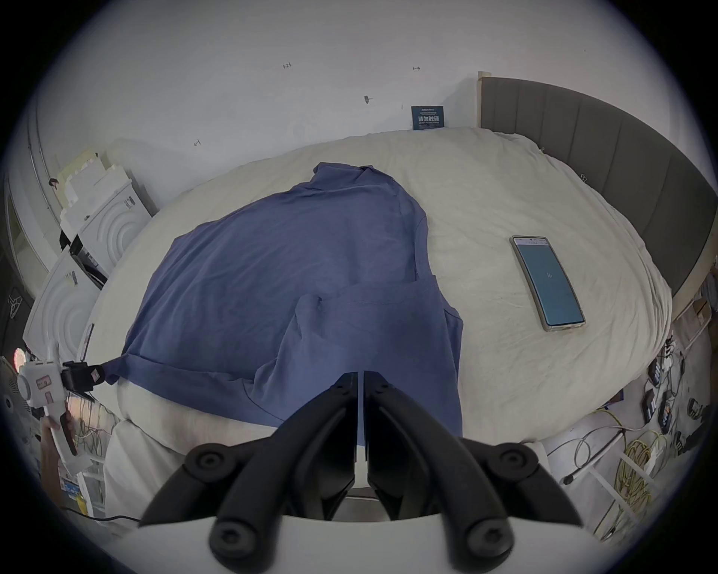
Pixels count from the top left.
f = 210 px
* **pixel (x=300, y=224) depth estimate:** 38.0 cm
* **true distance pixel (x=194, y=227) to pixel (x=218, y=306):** 41.9 cm
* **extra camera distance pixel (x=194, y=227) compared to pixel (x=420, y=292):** 28.1 cm
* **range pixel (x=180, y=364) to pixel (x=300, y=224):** 32.0 cm
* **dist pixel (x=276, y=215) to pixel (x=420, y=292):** 35.4 cm
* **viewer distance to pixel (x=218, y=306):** 29.1 cm
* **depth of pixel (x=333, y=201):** 40.7 cm
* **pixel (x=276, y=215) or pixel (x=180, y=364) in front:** pixel (x=180, y=364)
